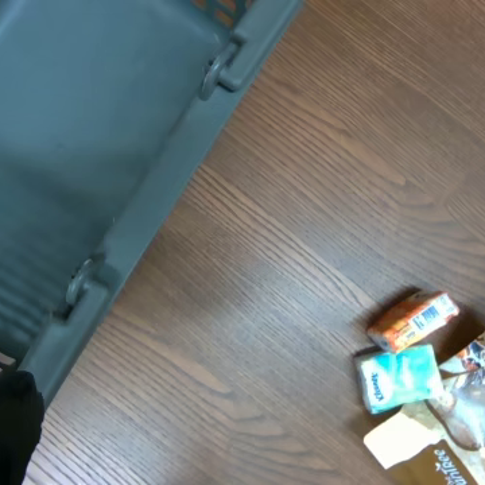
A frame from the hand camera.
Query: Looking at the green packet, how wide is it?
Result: Probably around 0.048 metres.
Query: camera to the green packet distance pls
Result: About 0.425 metres from the camera.
